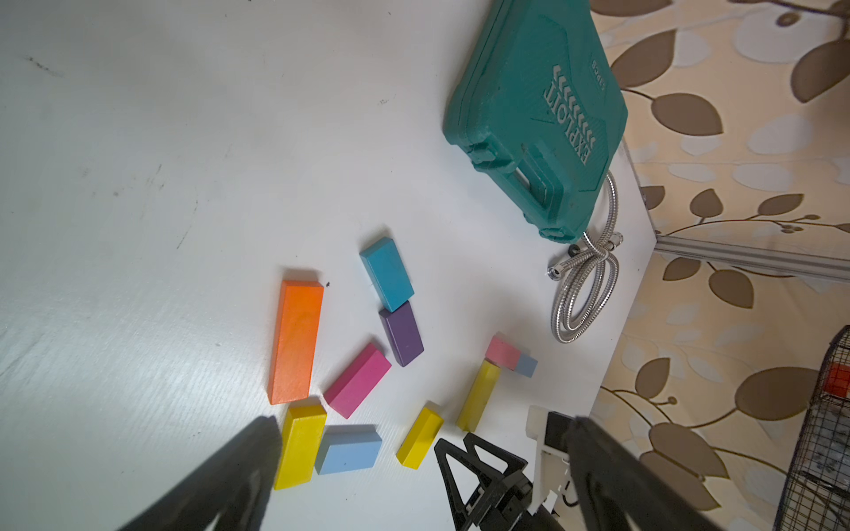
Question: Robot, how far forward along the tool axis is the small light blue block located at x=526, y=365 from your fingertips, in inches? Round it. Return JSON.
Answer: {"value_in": 11}

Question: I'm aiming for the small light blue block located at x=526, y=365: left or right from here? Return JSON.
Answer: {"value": "right"}

